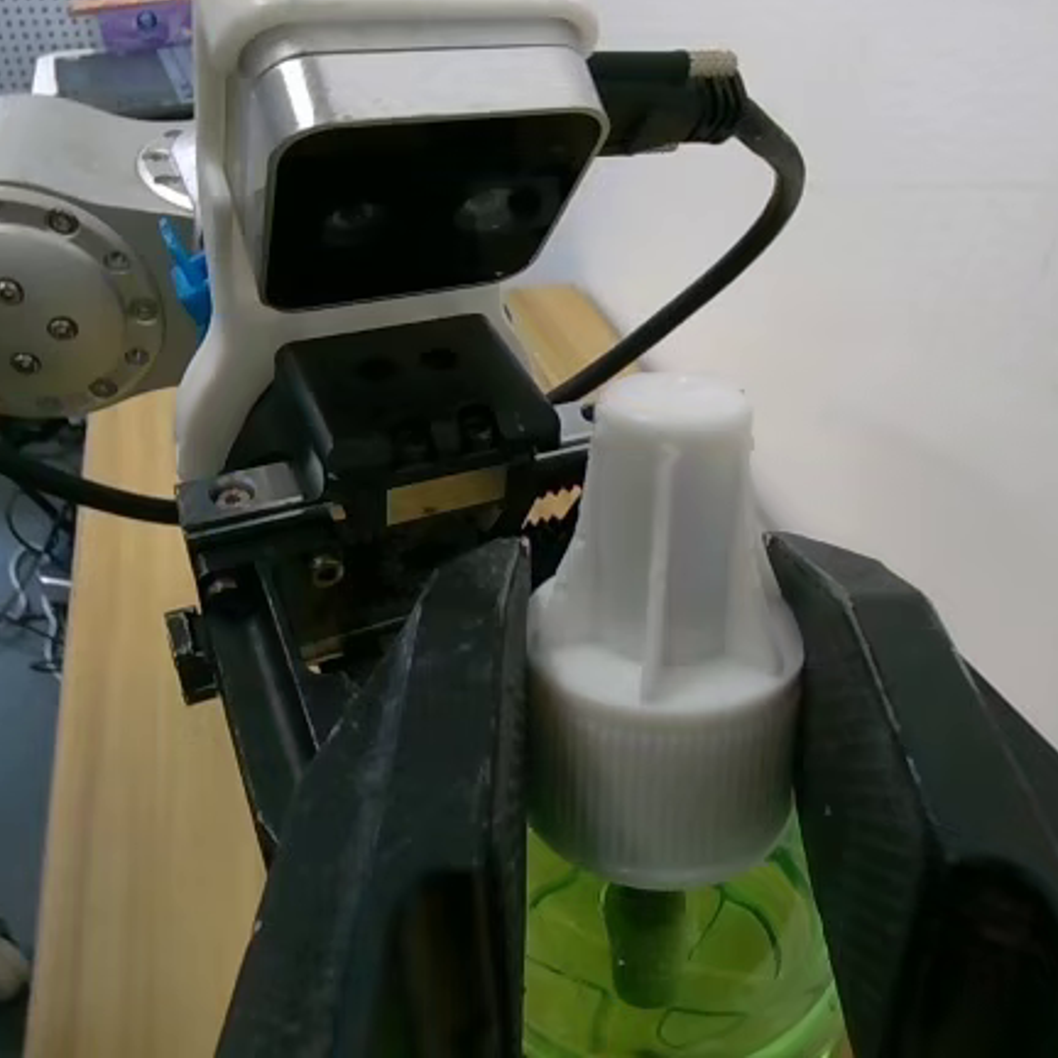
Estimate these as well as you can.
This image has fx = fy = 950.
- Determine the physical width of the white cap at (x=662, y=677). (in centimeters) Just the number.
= 2.3
